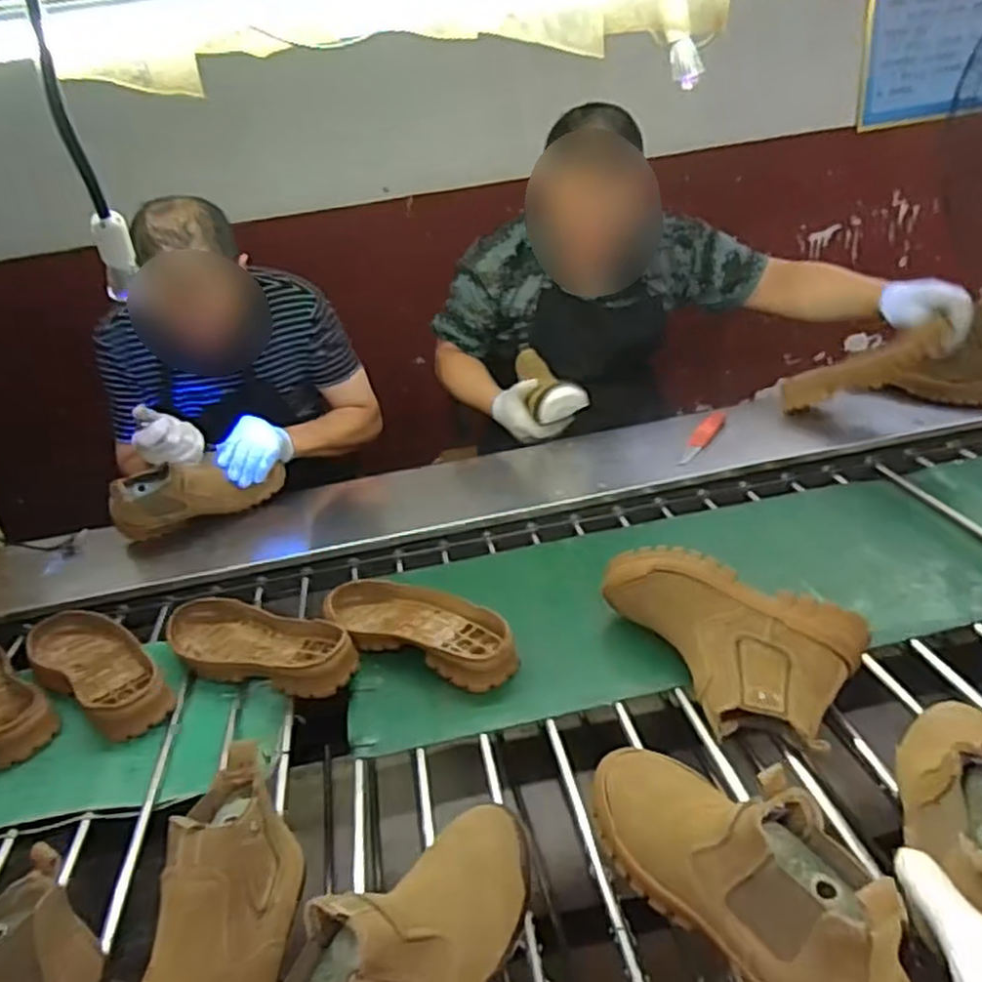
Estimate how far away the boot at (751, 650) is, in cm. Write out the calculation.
Opposite edges: (603, 573), (856, 669)
Physical size ≈ 28.4 cm
Size in pixels = √((856 − 603)² + (669 − 573)²) = 271 px
Focal length ≈ 730 px
Distance = focal length × physical size ÷ size in pixels = 730 × 28.4 ÷ 271 = 76.5 cm
